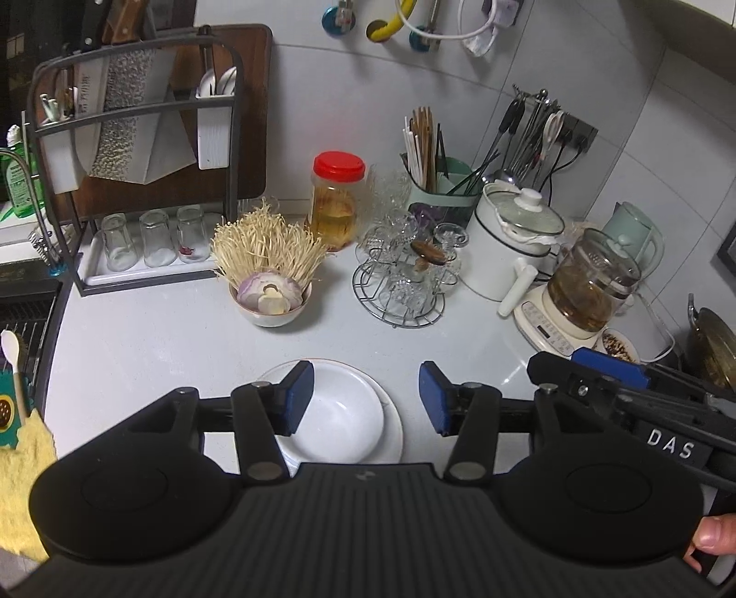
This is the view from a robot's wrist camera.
Which is closer: the surface at x=144, y=426, the surface at x=112, y=359?
Answer:
surface at x=144, y=426
camera to the surface at x=560, y=45 distance pls
Give it in centimeters. Round it. Digits only.
Answer:
55
Please determine how far apart the surface at x=504, y=365 and the surface at x=473, y=365 are. Give it in centimeters. Round it. Digits only.
Answer:
6
